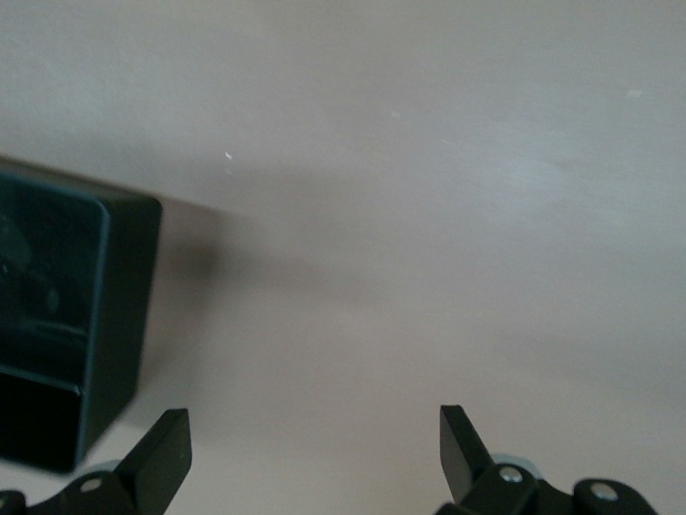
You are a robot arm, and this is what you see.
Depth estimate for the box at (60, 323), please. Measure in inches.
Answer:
15.7
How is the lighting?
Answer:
Dim, with soft shadows
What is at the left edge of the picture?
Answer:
It is a dark, box-like object with rounded corners and a glossy face.
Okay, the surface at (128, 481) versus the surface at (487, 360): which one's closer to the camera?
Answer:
surface at (128, 481)
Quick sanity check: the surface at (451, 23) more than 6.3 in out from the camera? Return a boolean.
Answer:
True
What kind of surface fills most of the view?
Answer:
A plain, smooth greyish surface
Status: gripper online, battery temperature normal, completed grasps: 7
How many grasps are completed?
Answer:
7 grasps
